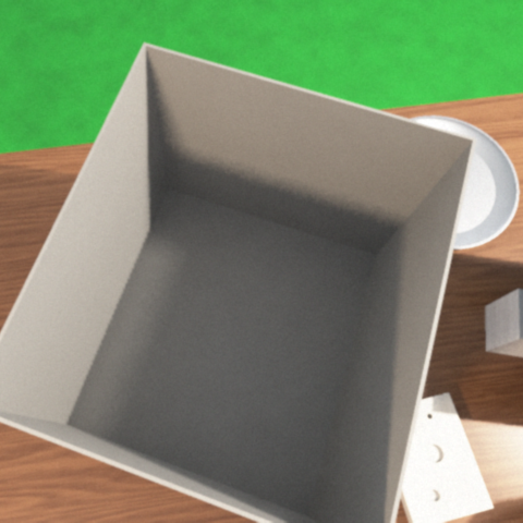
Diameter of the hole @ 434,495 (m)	0.009 meters
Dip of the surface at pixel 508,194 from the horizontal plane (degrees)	25 deg
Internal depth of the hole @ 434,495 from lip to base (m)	0.003 meters
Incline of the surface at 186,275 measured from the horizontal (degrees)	0 deg
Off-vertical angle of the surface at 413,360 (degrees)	0 deg
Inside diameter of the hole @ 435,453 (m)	0.014 meters
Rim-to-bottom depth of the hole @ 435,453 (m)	0.003 meters
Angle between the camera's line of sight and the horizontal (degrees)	69 deg
